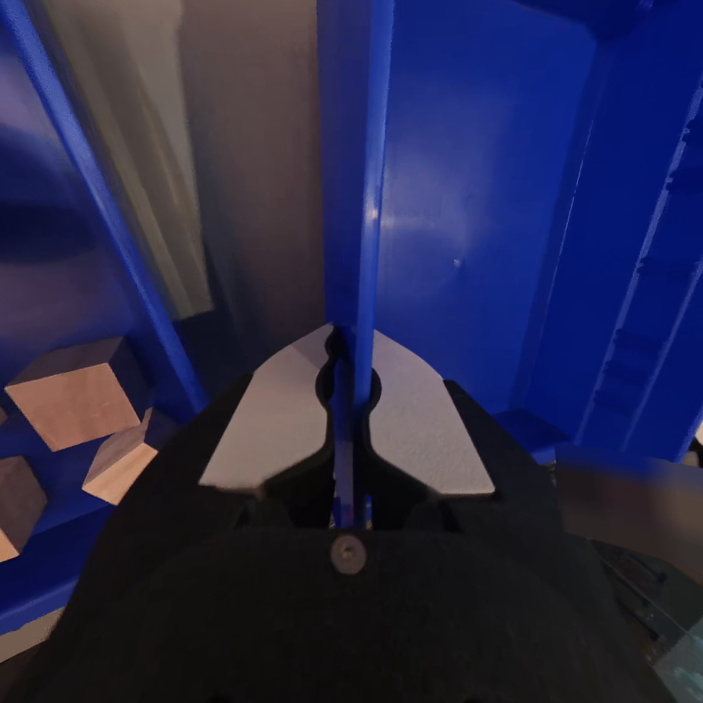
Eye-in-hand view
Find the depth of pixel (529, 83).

approximately 171 mm

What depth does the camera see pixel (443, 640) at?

approximately 41 mm

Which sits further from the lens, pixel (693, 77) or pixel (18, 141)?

pixel (693, 77)

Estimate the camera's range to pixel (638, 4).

approximately 159 mm

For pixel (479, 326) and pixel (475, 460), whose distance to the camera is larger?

pixel (479, 326)

